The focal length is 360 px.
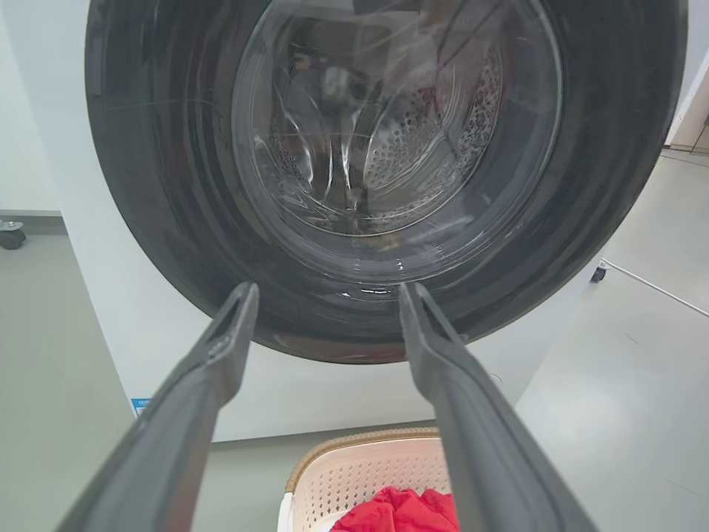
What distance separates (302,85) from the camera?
12.56 inches

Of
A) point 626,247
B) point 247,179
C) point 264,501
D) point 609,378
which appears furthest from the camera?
point 626,247

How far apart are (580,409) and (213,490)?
0.703 metres

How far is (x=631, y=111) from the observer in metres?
0.337

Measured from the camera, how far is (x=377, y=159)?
1.275 feet

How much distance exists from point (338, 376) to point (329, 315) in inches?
5.40

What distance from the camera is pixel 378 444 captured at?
43.9 centimetres

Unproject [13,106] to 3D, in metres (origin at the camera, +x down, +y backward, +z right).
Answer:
(-0.422, -0.865, -0.892)

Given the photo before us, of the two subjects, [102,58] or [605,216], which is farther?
[605,216]

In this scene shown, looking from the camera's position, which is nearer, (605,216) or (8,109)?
(605,216)

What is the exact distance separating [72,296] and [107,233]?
63.8 centimetres

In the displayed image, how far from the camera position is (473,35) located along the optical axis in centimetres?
32.7

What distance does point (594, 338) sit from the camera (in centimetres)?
94.5

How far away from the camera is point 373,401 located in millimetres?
548

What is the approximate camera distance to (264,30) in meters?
0.264

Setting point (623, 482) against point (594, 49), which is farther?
point (623, 482)

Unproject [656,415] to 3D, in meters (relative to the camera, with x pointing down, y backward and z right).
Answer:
(0.310, -0.758, 0.626)

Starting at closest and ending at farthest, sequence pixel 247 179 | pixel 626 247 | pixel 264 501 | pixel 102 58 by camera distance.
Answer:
pixel 102 58 < pixel 247 179 < pixel 264 501 < pixel 626 247

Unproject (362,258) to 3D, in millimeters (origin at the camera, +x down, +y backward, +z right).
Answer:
(-7, -413, 9)

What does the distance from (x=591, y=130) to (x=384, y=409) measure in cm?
44.3

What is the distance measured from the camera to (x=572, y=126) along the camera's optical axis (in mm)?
355

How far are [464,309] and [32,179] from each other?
1248 mm

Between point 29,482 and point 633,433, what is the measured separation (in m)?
1.034
